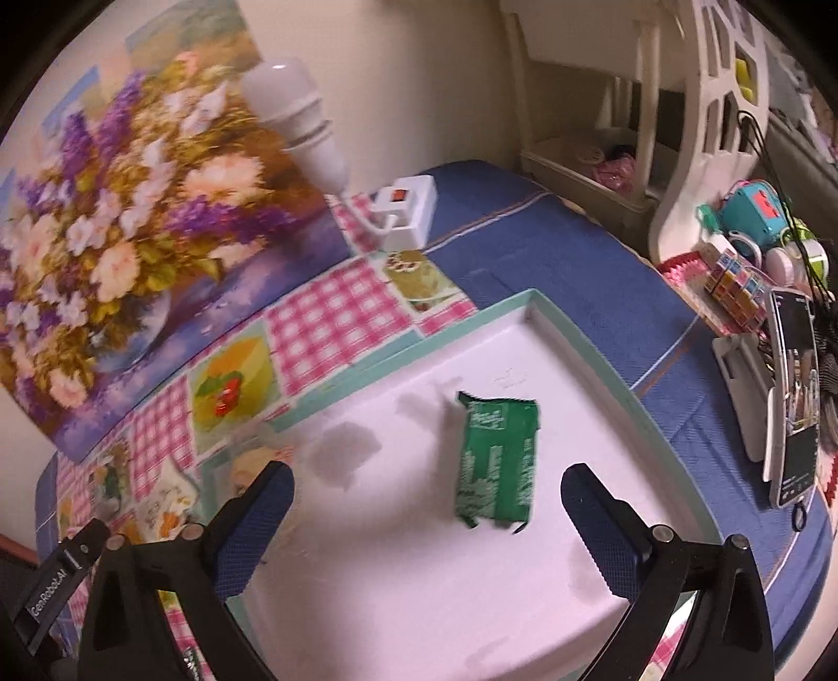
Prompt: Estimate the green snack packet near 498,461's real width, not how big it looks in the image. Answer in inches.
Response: Around 1.7 inches across.

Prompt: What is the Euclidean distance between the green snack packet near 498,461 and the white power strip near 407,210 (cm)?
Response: approx 23.8 centimeters

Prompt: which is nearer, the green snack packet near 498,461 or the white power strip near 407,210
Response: Should be the green snack packet.

